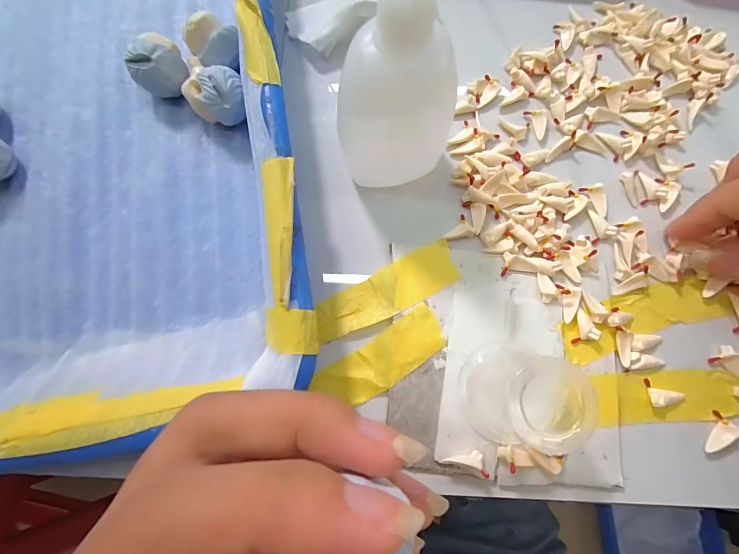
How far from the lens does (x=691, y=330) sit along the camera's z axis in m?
0.14

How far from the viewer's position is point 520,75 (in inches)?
6.67

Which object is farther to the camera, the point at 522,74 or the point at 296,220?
the point at 522,74

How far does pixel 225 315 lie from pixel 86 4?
0.18 m

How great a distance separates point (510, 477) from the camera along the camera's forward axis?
13.0 cm

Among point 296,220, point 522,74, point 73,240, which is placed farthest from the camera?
point 522,74

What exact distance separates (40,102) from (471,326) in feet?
0.72

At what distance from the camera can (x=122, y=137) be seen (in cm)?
16.0

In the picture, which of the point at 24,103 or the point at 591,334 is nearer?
the point at 591,334

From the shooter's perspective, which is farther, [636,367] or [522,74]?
[522,74]

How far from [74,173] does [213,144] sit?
0.06 metres

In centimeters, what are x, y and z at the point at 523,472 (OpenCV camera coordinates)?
(5.8, 7.5, 12.9)

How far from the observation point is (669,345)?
0.472 feet

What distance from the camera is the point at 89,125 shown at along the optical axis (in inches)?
6.21

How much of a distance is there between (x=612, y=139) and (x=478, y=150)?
6.5cm

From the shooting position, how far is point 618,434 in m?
0.14

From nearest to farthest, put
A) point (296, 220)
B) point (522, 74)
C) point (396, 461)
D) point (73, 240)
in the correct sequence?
point (396, 461) < point (296, 220) < point (73, 240) < point (522, 74)

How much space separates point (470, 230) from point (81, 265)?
16.8cm

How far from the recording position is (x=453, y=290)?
0.475ft

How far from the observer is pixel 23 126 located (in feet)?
0.52

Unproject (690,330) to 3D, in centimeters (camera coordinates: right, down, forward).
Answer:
(13.7, 2.3, 14.5)

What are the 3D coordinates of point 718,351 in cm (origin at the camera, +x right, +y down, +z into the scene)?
(14.6, 3.1, 14.2)
